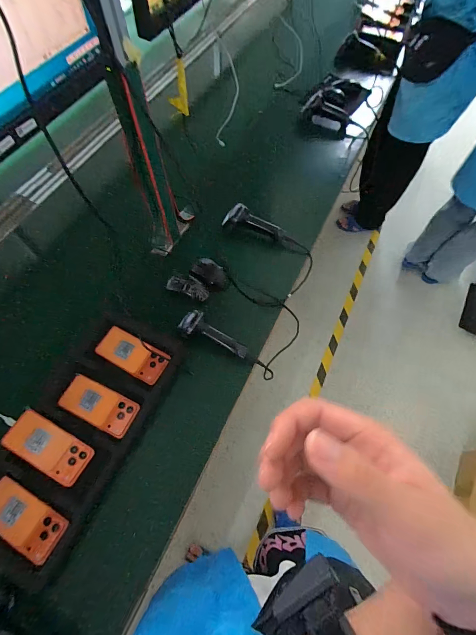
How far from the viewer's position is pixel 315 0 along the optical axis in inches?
41.34

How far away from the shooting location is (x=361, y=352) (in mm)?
1528

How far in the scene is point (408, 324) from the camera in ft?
5.06

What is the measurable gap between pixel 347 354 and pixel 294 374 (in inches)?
11.49

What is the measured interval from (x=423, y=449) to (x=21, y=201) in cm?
174.3

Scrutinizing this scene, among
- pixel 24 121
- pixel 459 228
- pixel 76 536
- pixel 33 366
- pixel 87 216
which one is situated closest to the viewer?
pixel 24 121

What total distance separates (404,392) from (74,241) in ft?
5.05

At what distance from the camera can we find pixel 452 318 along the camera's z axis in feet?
5.05

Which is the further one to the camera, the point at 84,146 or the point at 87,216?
the point at 87,216

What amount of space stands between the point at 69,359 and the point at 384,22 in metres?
1.89

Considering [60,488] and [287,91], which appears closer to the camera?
[60,488]

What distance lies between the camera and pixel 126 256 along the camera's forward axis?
4.543ft

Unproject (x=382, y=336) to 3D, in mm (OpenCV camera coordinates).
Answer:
(713, 96, 1543)

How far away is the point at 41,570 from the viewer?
0.54 meters

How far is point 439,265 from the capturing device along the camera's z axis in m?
1.63

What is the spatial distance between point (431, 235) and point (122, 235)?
1488 millimetres

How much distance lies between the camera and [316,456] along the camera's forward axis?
0.16 metres

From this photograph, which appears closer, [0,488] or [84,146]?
[0,488]

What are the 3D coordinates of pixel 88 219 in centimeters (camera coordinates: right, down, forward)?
(-55.6, -36.3, 116.2)

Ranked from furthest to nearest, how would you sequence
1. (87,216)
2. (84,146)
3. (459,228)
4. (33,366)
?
(459,228)
(33,366)
(87,216)
(84,146)

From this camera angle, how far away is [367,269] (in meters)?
1.75

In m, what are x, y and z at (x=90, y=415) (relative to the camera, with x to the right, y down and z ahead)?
(-0.311, 0.208, 0.661)

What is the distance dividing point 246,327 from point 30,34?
588mm
